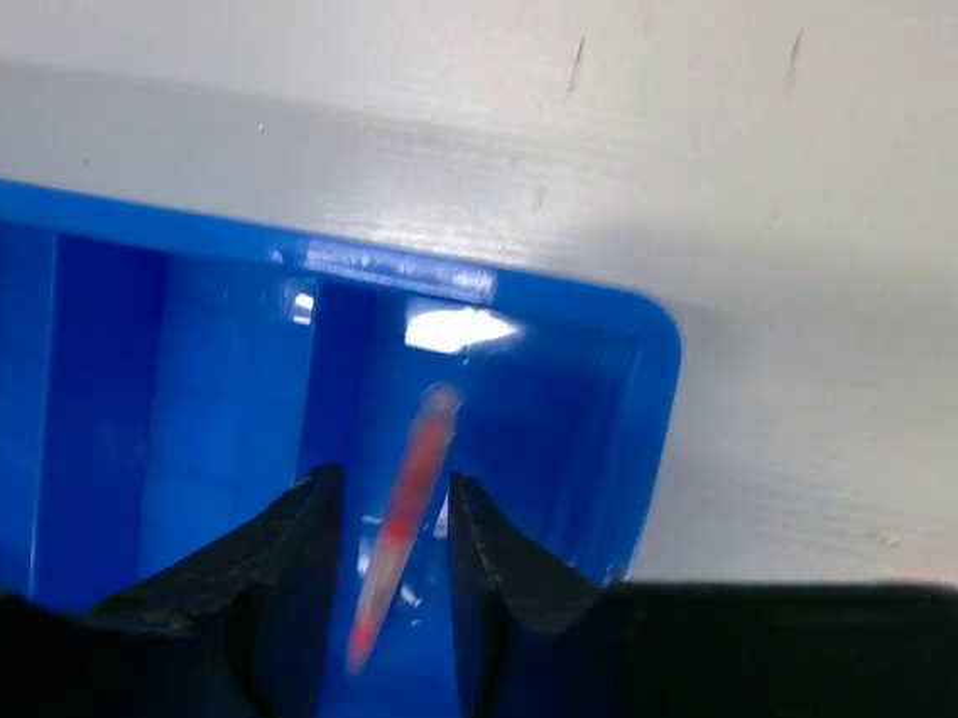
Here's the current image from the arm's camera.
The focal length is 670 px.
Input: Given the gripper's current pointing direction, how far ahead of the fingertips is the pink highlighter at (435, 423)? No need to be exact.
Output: 3 in
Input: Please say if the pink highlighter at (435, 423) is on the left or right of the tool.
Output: right
